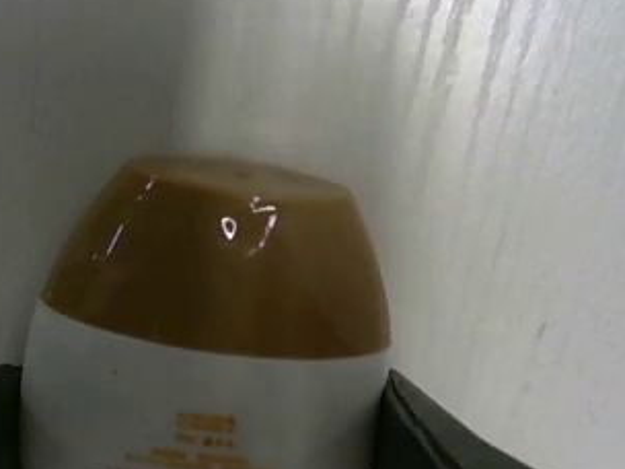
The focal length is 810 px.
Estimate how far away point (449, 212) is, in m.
0.135
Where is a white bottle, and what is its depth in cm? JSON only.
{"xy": [206, 373], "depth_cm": 11.9}
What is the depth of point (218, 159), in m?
0.131
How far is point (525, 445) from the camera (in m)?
0.154
